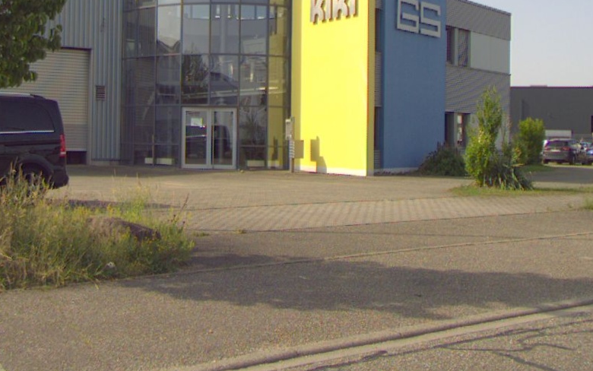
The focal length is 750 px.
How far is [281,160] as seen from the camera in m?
29.2

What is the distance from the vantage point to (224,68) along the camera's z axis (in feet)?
108

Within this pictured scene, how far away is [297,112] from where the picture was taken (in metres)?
28.4

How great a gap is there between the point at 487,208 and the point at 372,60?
13948mm

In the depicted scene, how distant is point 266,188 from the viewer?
16.3 meters

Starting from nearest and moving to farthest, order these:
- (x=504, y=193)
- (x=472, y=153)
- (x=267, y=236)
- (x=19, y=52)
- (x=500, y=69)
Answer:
(x=19, y=52) < (x=267, y=236) < (x=504, y=193) < (x=472, y=153) < (x=500, y=69)

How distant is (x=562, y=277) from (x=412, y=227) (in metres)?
2.91

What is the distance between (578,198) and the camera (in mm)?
15291

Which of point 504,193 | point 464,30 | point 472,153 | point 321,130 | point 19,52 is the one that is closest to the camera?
point 19,52

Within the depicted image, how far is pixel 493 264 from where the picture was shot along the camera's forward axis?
28.5ft

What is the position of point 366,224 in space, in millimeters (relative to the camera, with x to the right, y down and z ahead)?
(962, 523, 11092)

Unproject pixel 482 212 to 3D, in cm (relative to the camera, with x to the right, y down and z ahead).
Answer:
(300, 40, 1300)

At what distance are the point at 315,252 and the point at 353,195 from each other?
6171 millimetres

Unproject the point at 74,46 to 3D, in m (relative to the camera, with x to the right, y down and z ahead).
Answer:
(-8.81, -5.26, 28.62)

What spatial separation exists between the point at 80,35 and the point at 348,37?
10.6m

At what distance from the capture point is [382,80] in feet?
89.2

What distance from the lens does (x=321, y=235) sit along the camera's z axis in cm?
997

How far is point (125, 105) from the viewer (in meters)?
30.0

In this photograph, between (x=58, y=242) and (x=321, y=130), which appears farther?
(x=321, y=130)

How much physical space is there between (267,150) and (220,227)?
2078cm

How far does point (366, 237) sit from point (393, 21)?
1913cm

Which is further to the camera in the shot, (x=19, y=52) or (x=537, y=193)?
(x=537, y=193)

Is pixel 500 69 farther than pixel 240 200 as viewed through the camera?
Yes
